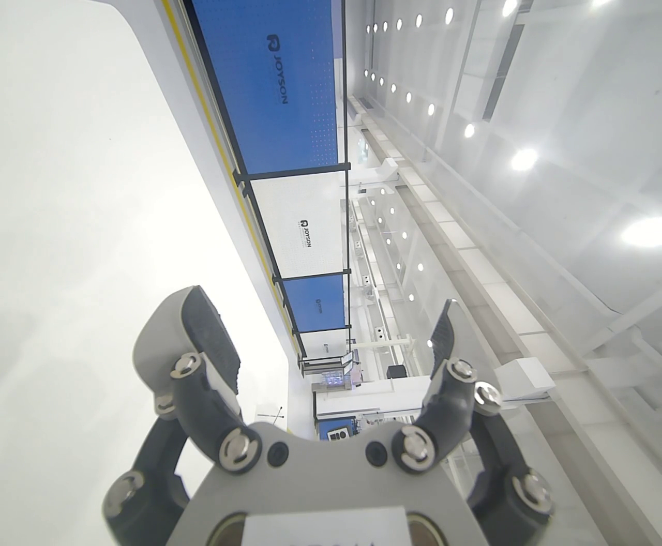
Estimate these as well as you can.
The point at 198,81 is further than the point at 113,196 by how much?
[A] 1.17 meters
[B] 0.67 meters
A

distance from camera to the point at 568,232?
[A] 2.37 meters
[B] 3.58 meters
A

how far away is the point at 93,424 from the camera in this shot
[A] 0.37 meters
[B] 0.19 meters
B

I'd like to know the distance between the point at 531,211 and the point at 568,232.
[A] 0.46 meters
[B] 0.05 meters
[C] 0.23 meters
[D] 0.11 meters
A

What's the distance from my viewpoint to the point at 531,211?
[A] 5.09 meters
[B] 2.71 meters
B

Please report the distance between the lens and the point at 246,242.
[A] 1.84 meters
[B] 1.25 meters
A

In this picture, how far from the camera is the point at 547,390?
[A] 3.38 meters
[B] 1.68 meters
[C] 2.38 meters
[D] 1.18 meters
C

